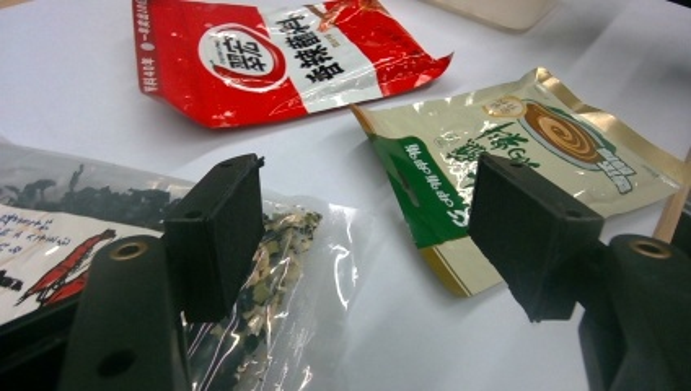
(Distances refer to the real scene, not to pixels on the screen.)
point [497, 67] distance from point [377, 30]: 109 millimetres
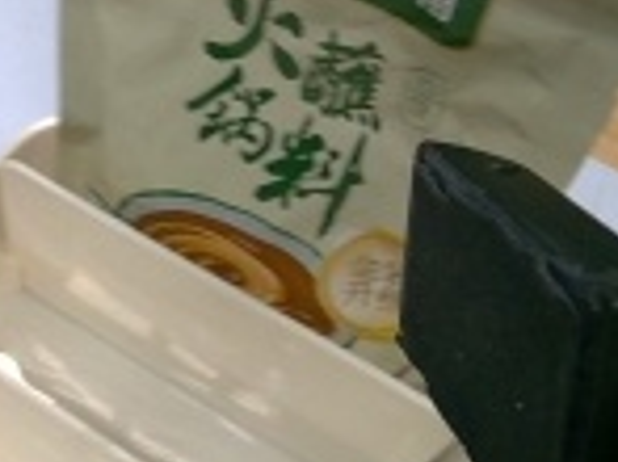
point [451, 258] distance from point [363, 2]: 106 millimetres
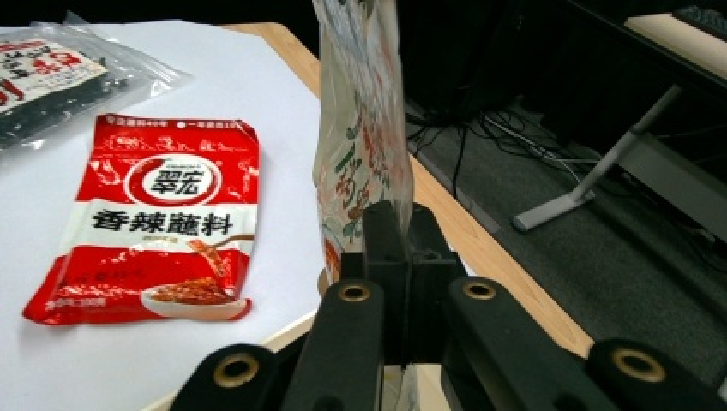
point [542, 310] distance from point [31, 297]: 449 millimetres
